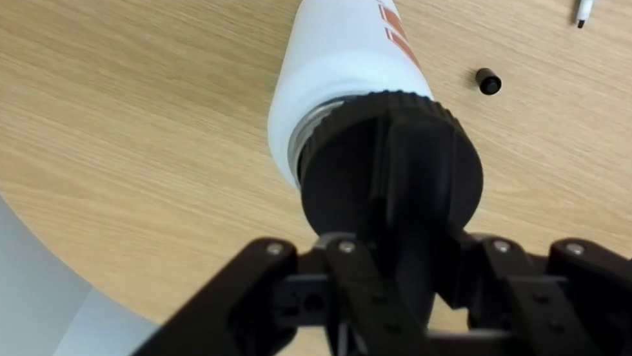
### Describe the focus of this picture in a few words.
Slightly soft, with a blurry foreground.

### Check: the small black marker cap located at 487,81 nearer than 20 cm to camera? Return a boolean.
false

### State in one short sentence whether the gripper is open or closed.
The gripper's jaws are open.

### does point 496,267 sit further than 19 cm away from the lens
Return a boolean.
false

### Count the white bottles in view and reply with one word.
One

### In this picture, how far from the camera is the lid located at 338,187?
18.1 cm or so.

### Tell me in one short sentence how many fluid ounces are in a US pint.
There are 16 US fluid ounces in a US pint.

